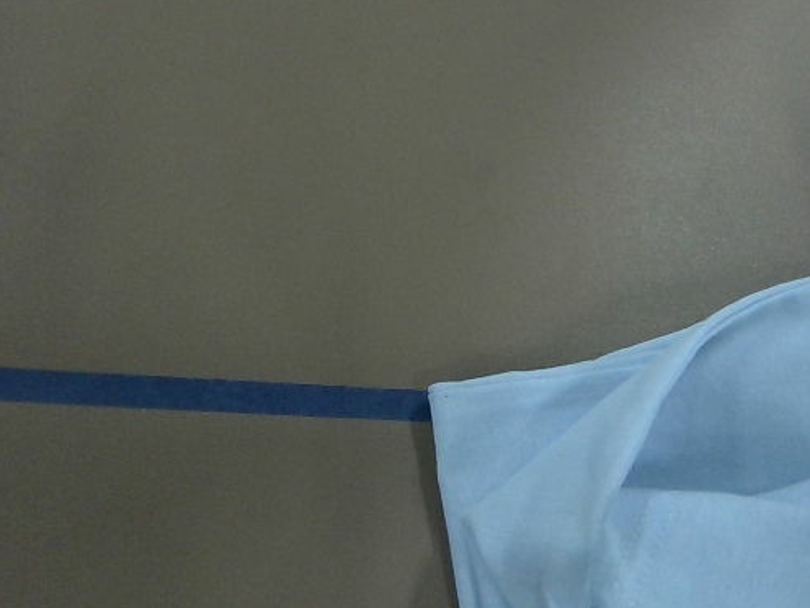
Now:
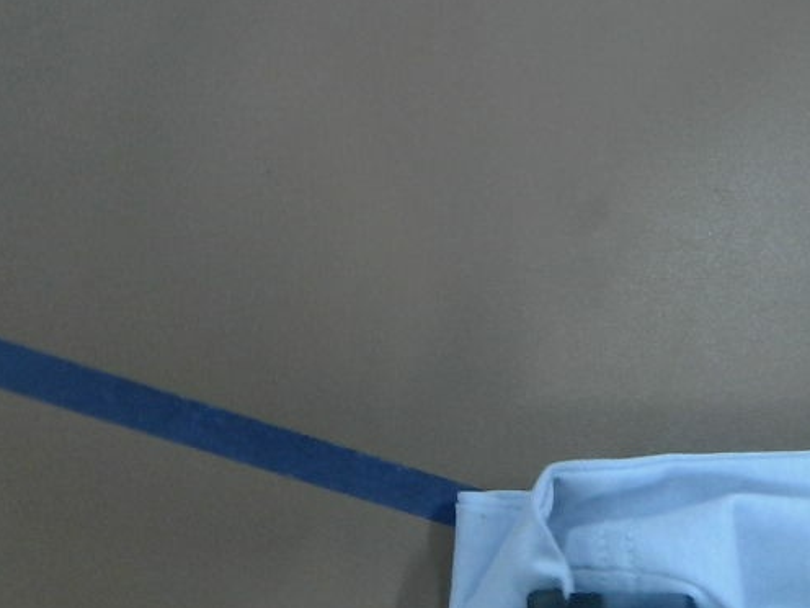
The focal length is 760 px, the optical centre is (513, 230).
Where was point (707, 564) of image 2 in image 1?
[625, 401]
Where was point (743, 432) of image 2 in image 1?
[637, 304]
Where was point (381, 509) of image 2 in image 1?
[374, 422]
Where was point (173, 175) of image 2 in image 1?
[158, 226]
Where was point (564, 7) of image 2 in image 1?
[427, 23]
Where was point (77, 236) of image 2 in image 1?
[99, 286]
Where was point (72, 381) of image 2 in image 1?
[124, 388]
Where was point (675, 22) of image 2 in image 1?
[518, 12]
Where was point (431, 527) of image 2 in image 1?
[412, 425]
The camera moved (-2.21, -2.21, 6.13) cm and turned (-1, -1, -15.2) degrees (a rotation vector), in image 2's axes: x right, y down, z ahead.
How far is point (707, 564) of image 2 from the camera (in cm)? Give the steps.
Same point in image 1: (625, 401)
Lens distortion: small
Without the rotation = (625, 401) rotated by (1, 1, 15.2) degrees = (591, 413)
Parallax in y = 413 - 564 = -151 px
Pixels from centre = 413 - 230 = 183 px
Depth = (focal length * move down - pixels from centre * move ahead) / parallax = (760 * (-2.21) - 183 * 6.13) / (-151) = (-1679.6 - 1121.79) / (-151) = -2801.39 / (-151) = 18.6 cm
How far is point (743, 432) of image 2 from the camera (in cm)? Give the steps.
Same point in image 1: (637, 304)
Lens distortion: small
Without the rotation = (637, 304) rotated by (1, 1, 15.2) degrees = (628, 323)
Parallax in x = 628 - 743 = -115 px
Pixels from centre = 628 - 513 = 115 px
Depth = (focal length * move right - pixels from centre * move ahead) / parallax = (760 * (-2.21) - 115 * 6.13) / (-115) = (-1679.6 - 704.95) / (-115) = -2384.55 / (-115) = 20.7 cm
